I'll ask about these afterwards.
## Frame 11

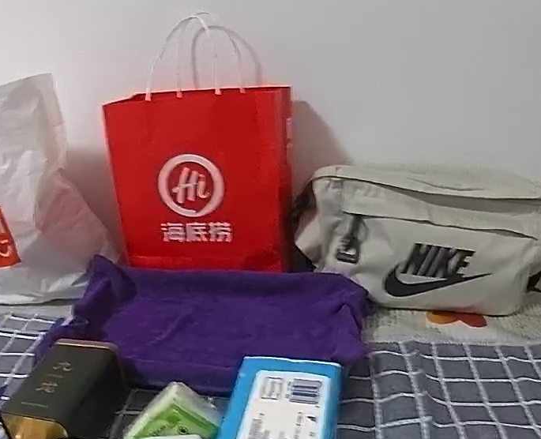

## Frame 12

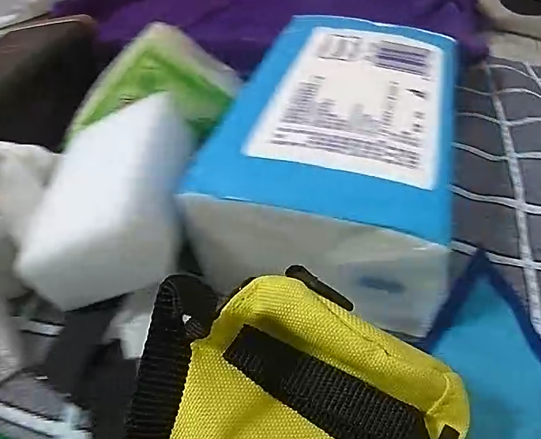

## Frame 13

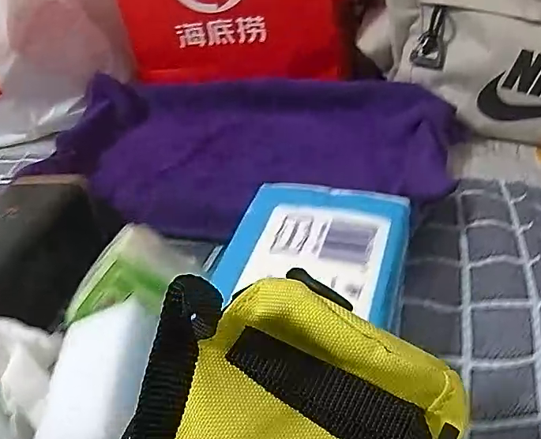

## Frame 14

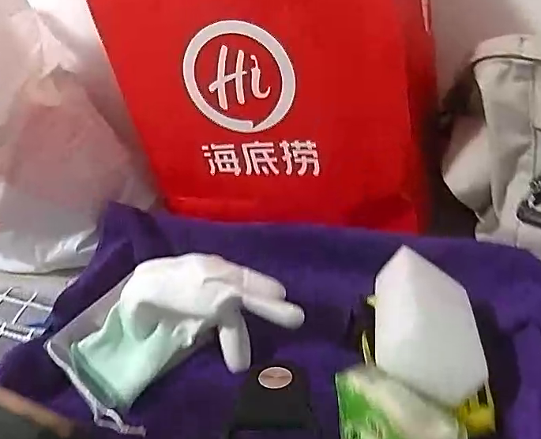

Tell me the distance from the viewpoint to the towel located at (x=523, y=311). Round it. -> It's roughly 26cm from the lens.
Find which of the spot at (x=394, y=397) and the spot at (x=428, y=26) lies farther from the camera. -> I'd go with the spot at (x=428, y=26).
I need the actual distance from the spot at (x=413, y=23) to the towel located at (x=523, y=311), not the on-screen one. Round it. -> About 20cm apart.
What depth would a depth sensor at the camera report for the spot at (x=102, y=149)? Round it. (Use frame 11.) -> It's roughly 75cm from the lens.
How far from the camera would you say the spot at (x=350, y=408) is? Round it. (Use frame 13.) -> 11cm, roughly.
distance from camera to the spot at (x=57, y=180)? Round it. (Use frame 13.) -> Looks like 33cm.
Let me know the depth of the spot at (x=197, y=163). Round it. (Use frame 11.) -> Looks like 61cm.
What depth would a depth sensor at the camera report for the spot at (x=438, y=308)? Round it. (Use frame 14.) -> Its depth is about 22cm.
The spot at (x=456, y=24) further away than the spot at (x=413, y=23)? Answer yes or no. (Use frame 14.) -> yes
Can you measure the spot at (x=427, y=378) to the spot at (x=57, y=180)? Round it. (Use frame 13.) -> They're about 31cm apart.
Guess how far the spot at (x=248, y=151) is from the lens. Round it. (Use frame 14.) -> It's about 36cm away.
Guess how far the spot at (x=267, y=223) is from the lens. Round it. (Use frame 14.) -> Approximately 38cm.
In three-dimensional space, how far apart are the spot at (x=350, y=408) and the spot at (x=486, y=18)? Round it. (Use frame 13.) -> ~39cm
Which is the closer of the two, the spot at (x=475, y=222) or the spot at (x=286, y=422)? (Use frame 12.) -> The spot at (x=286, y=422), by the look of it.
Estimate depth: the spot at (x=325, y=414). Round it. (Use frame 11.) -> It's 36cm away.
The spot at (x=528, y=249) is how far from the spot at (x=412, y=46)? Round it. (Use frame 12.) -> About 11cm.
